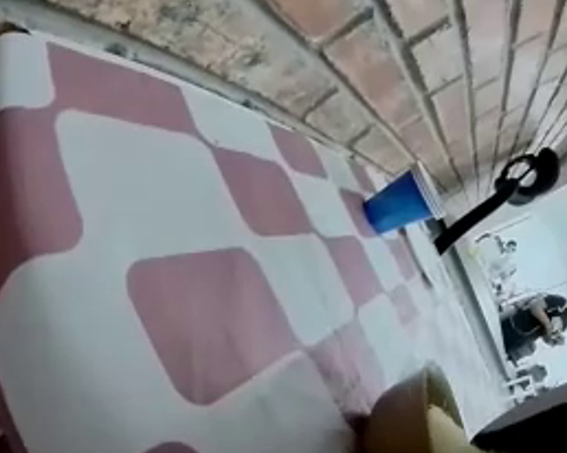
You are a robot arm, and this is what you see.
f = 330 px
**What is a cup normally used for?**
A cup is normally used for holding drinks.

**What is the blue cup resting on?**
The blue cup is on the checked table.

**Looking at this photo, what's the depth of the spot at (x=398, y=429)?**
around 13.7cm

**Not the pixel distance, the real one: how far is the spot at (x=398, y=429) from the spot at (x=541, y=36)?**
around 45.5cm

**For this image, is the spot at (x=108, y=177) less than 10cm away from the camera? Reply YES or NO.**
NO

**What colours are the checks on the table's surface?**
Pink and white

